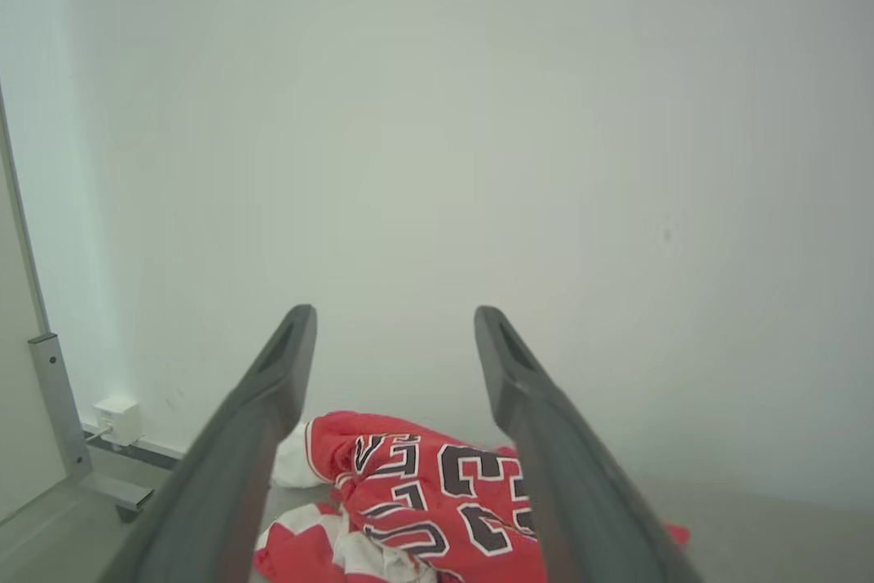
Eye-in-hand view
Input: Quick check: the small white box wider than 20 cm?
Output: no
Input: depth from camera for the small white box
In centimeters, please.
Output: 85.4
